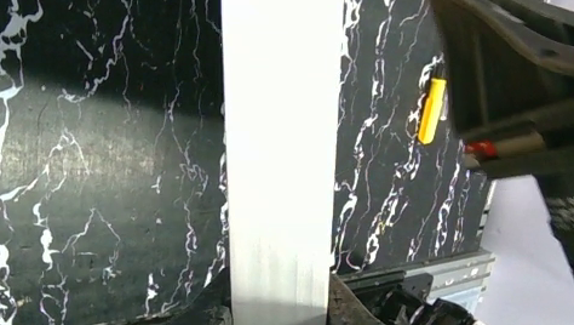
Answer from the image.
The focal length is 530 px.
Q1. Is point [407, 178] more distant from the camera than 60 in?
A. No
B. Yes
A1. A.

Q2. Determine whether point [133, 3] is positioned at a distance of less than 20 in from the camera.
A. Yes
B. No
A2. A.

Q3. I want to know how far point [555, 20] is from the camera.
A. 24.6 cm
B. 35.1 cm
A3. A.

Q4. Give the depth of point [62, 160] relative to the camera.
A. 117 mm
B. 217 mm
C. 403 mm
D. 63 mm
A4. C.

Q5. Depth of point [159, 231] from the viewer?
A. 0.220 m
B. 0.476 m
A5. B.

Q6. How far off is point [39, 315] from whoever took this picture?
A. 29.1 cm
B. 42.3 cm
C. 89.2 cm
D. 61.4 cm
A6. B.

